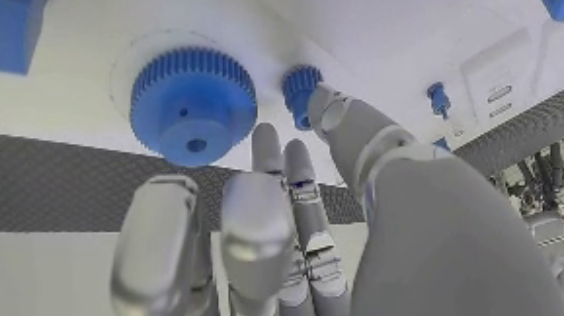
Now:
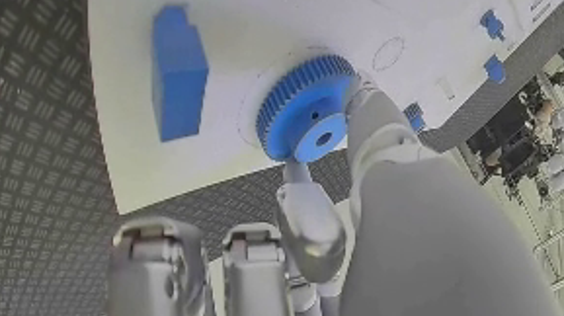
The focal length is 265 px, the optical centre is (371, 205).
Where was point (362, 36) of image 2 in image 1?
[261, 45]
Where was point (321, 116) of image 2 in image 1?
[190, 115]
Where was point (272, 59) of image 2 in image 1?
[146, 31]
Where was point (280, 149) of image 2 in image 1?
[148, 137]
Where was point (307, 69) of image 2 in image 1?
[187, 57]
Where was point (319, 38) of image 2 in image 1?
[201, 25]
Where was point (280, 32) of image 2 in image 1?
[154, 1]
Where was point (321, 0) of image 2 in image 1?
out of view
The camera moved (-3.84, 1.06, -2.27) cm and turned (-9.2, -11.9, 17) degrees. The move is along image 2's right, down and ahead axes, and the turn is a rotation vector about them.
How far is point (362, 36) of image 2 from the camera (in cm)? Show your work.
Match in image 1: (261, 45)
Lens distortion: too large to triangulate
Depth ~ 12.4 cm
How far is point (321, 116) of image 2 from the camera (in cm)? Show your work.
Match in image 1: (190, 115)
Lens distortion: too large to triangulate
Depth ~ 12.1 cm
